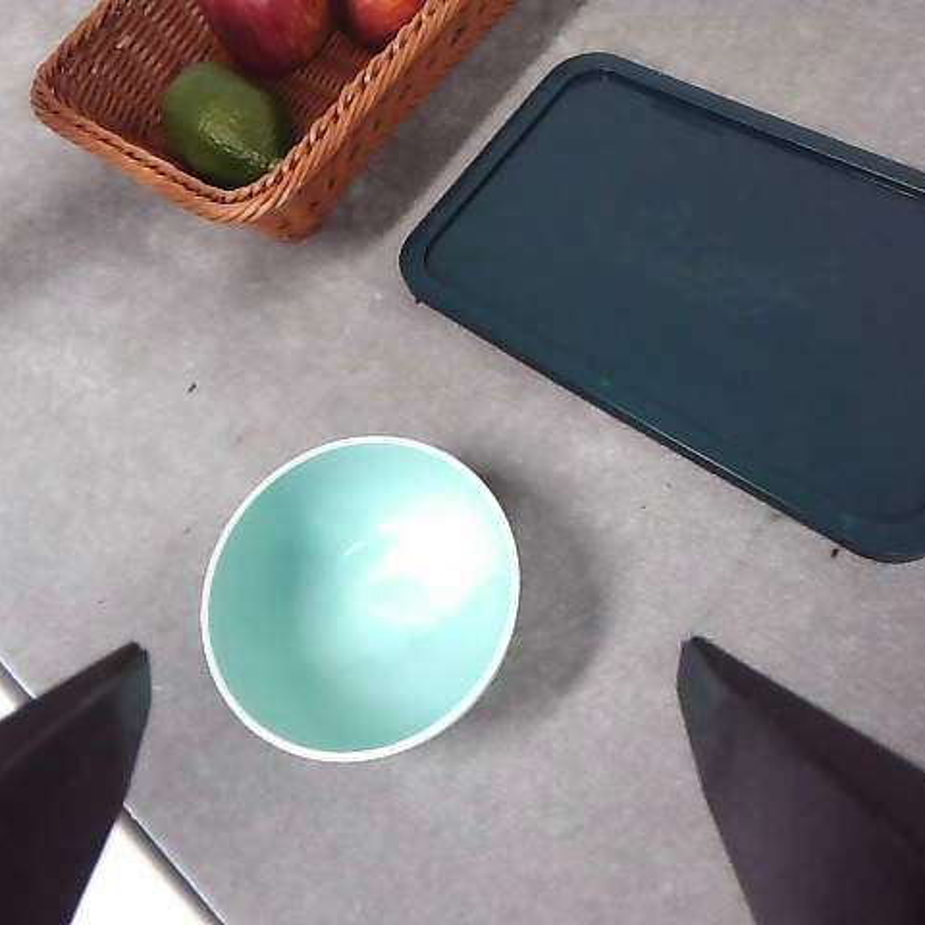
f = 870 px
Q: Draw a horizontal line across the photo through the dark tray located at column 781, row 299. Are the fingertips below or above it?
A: below
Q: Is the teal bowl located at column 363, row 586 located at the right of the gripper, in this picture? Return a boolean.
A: false
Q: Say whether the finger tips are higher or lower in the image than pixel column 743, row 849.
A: higher
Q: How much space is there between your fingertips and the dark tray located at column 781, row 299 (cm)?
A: 31.1
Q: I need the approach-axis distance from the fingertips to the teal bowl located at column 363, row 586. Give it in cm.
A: 22.3
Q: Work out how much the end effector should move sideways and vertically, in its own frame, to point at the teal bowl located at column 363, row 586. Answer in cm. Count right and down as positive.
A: (-2.2, 11.3)
